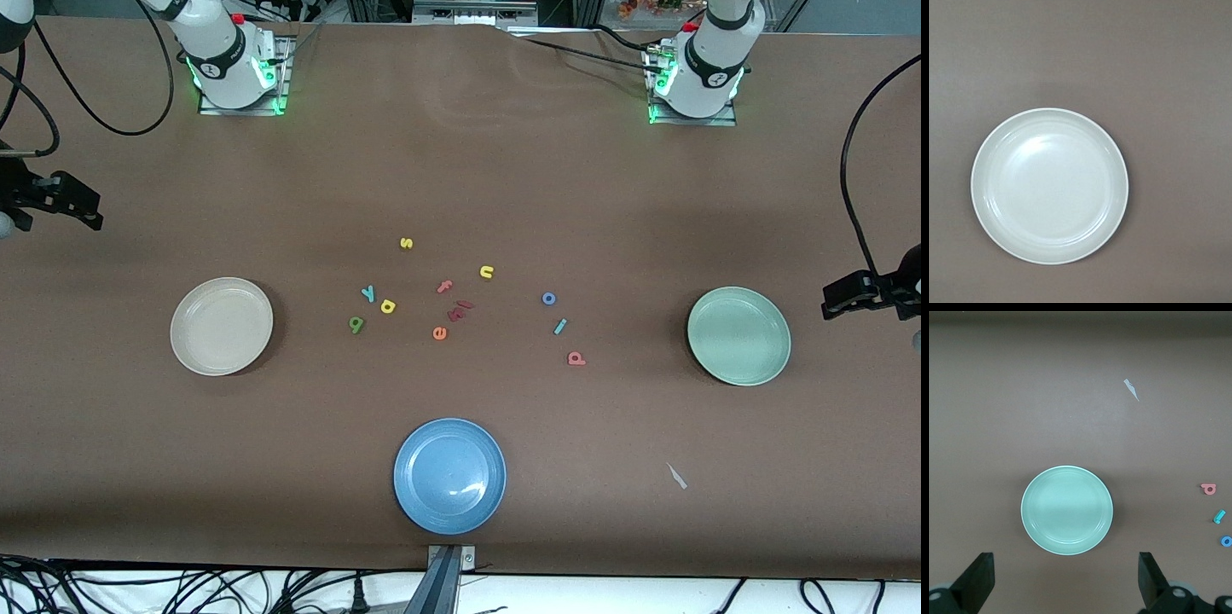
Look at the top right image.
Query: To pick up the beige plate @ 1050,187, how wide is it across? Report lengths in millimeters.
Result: The beige plate @ 1050,187 is approximately 201 mm in width.
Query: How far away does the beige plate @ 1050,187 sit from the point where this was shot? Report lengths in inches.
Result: The beige plate @ 1050,187 lies at roughly 20.8 in from the camera.
